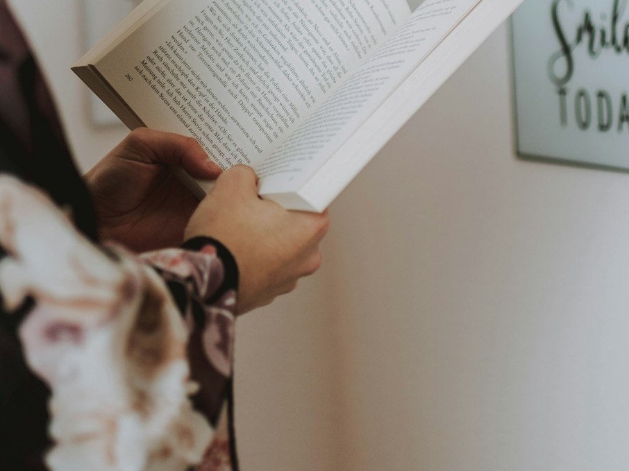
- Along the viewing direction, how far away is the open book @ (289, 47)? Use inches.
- 32.4in.
